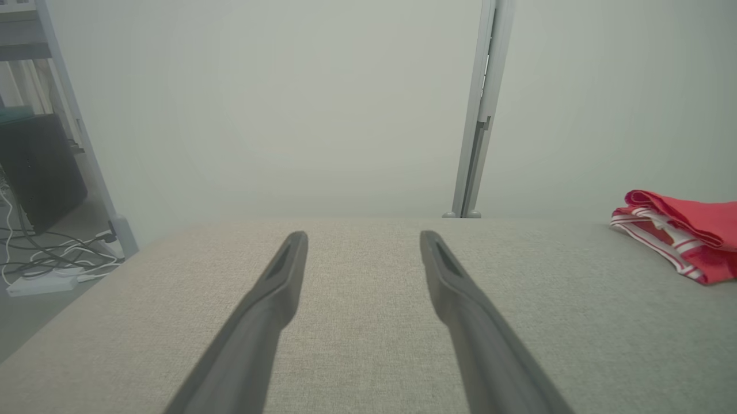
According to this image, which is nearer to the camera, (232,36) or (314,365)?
(314,365)

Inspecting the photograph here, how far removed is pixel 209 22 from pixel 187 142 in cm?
27.1

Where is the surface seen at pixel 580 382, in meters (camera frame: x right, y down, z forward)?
(0.165, 0.137, 0.212)

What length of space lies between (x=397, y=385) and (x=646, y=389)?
194 mm

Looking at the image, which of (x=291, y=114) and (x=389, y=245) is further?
(x=291, y=114)

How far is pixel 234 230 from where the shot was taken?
1.497ft

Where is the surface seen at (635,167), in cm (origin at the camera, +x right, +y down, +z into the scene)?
(72.6, -9.8, 73.7)

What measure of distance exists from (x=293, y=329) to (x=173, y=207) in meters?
0.67

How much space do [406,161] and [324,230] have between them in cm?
35.9

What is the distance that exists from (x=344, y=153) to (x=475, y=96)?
341 millimetres

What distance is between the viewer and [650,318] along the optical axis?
0.866 feet

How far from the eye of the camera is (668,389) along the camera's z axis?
0.21m

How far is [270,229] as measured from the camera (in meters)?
0.46

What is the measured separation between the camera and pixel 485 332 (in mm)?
64

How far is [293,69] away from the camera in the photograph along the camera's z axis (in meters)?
0.62

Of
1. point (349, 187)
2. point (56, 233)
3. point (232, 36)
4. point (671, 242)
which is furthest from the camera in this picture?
point (56, 233)

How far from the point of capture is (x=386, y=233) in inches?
16.71

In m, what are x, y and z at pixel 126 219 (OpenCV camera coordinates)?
(-0.644, 0.043, 0.754)

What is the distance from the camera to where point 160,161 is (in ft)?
2.25

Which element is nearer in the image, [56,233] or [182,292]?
[182,292]

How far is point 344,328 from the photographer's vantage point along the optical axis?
260mm

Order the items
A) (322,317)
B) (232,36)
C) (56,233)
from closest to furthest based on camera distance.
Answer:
1. (322,317)
2. (232,36)
3. (56,233)

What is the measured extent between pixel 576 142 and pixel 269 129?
2.512ft
